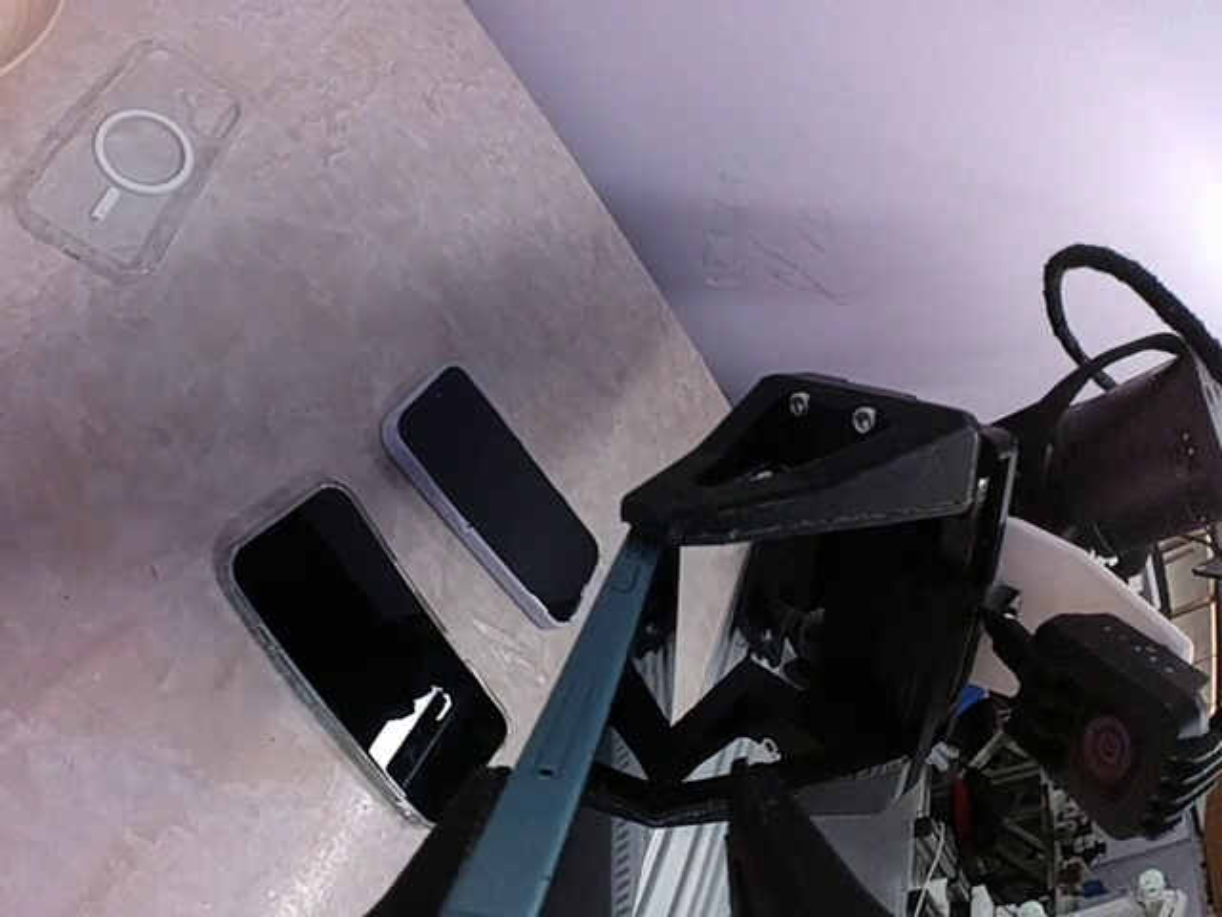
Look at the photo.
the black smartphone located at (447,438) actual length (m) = 0.151
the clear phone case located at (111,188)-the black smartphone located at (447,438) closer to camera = clear phone case
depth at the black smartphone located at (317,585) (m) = 0.254
